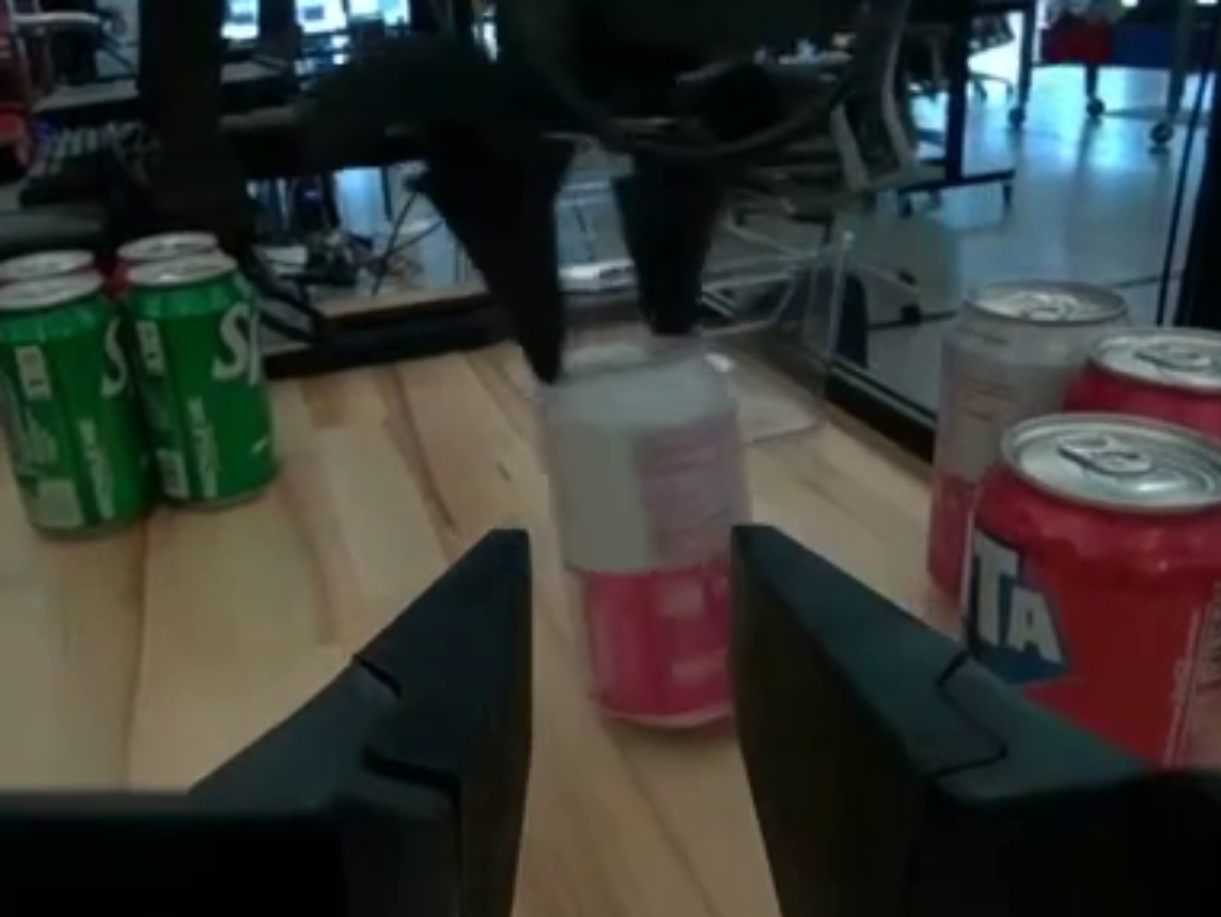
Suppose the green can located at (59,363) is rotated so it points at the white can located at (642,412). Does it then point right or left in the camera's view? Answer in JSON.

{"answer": "right"}

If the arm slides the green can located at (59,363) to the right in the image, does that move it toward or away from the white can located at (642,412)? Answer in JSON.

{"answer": "toward"}

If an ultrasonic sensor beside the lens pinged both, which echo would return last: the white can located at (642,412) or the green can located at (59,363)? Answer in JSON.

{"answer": "the green can"}

